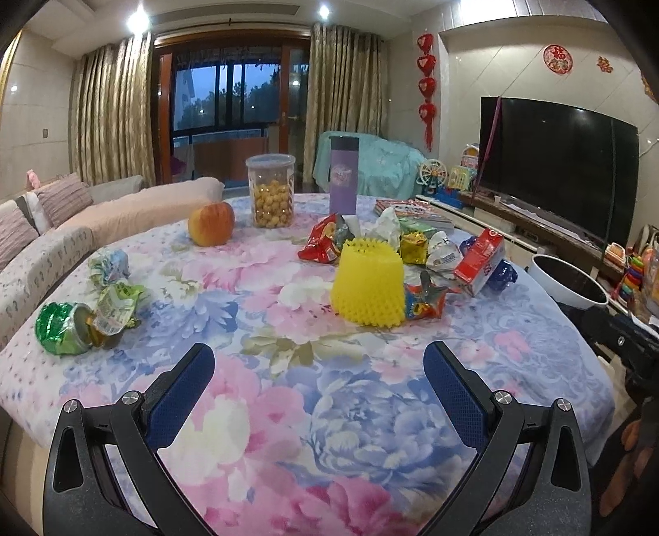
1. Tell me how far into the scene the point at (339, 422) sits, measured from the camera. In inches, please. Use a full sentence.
Seen from the camera, the point at (339, 422) lies at a depth of 6.2 inches.
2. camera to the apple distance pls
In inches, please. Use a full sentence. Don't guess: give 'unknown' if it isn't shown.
From where the picture was taken, the apple is about 16.0 inches away.
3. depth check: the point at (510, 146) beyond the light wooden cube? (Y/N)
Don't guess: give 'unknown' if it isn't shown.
unknown
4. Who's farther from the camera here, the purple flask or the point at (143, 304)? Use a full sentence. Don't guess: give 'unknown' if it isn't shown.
Of the purple flask and the point at (143, 304), the camera is farther from the purple flask.
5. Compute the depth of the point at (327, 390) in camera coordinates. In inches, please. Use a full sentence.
From the viewpoint of this photo, the point at (327, 390) is 7.2 inches away.
